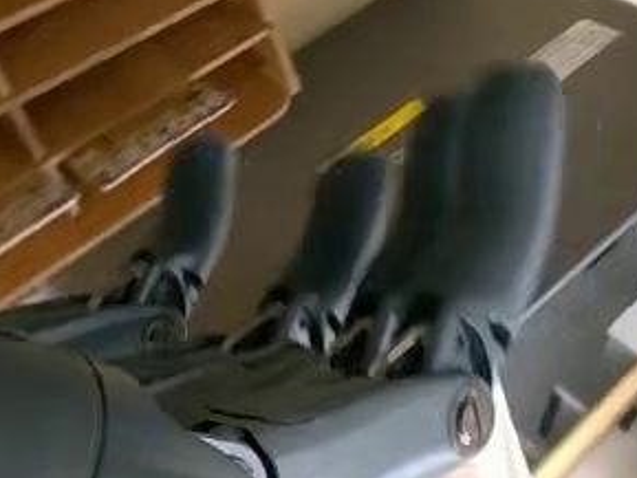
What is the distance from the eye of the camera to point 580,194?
1.395ft

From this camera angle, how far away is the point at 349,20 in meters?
0.582

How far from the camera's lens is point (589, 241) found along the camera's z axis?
1.318 feet

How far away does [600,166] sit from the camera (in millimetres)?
434

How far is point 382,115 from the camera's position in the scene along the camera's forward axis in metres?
0.507
